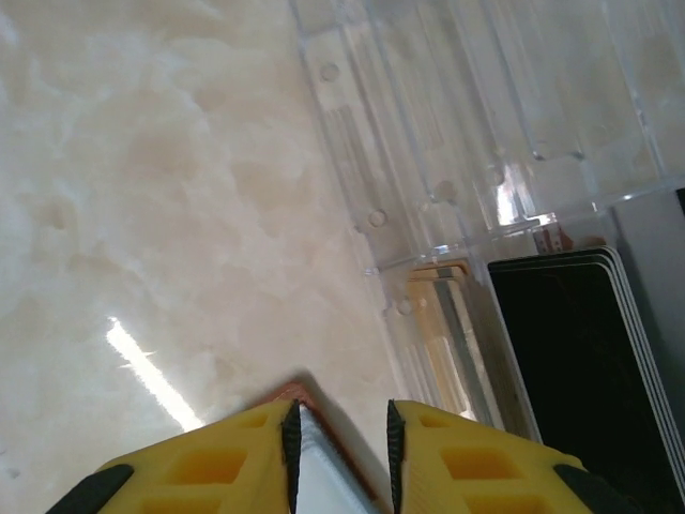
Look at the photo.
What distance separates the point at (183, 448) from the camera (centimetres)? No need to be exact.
7 centimetres
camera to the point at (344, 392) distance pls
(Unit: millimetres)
170 millimetres
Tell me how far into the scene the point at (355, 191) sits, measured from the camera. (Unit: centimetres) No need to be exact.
17 centimetres
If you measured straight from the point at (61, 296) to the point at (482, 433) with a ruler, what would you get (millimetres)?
177 millimetres
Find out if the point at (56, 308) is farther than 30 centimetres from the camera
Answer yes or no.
No
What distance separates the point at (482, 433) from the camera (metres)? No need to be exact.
0.07 metres
